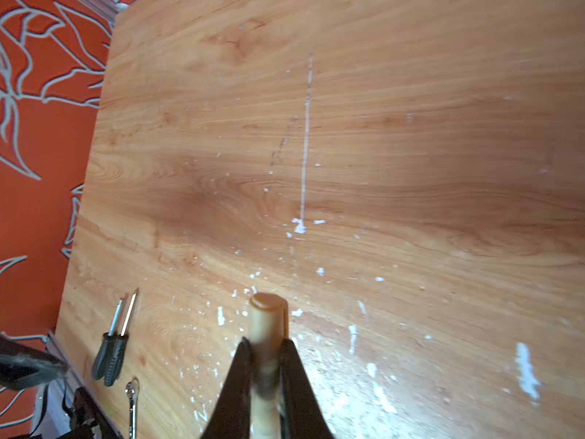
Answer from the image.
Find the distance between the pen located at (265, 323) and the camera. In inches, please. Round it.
3
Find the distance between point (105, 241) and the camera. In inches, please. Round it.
17
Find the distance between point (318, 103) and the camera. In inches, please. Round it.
10
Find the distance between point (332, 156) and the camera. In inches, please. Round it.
9
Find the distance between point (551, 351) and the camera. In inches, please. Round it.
6
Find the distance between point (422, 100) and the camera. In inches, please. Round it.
8
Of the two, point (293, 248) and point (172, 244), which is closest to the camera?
point (293, 248)
